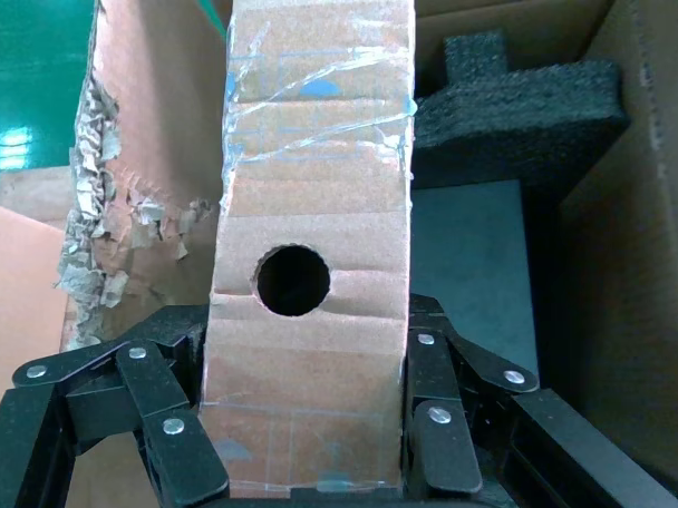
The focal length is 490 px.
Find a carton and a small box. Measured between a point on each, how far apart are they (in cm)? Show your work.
Carton: pixel (666, 277), depth ≈ 28.6 cm
Small box: pixel (309, 245), depth ≈ 12.8 cm
Gap across the image ≈ 21.9 cm
Depth gap = 28.6 - 12.8 = 15.8 cm
Straight-line distance = √(gap across the image² + depth gap²) = √(21.9² + 15.8²) = 27.0 cm
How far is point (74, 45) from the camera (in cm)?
131.0
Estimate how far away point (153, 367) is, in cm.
11.0
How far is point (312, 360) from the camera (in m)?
0.124
